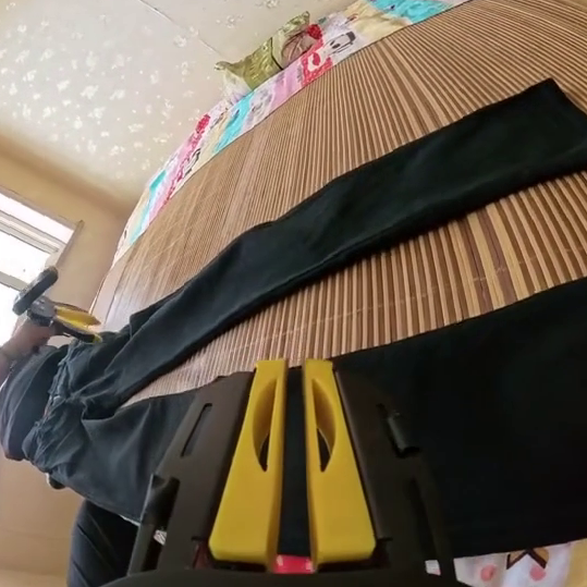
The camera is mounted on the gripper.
What's the range from the camera to the spot at (132, 180)? No need to be exact.
=> It's 64 inches away.
depth of the spot at (191, 370)
No need to be exact.
=> The spot at (191, 370) sits about 13 inches away.
What's the straight distance from the spot at (182, 255) over to the spot at (504, 560)? No need to be exact.
=> 23 inches
checking depth order, the spot at (157, 361) or the spot at (156, 117) nearer the camera?
=> Closer: the spot at (157, 361)
